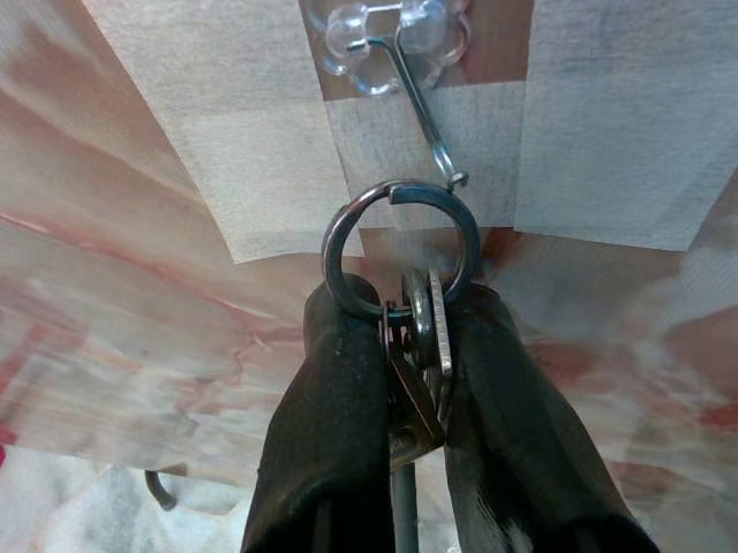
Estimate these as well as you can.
Query: How far from point x=132, y=303 is the keys at x=418, y=346?
Result: 108 millimeters.
Query: Need the closer of point x=322, y=150 and point x=17, y=201 to the camera.
Result: Point x=322, y=150.
Query: Guess how far the keys at x=418, y=346 is from the lens.
Result: 85 millimeters.
Query: which is deeper point x=132, y=303 or point x=99, y=133
Result: Point x=132, y=303.
Query: How far into the scene is point x=585, y=119, counting from the camera?
Result: 65 millimeters.
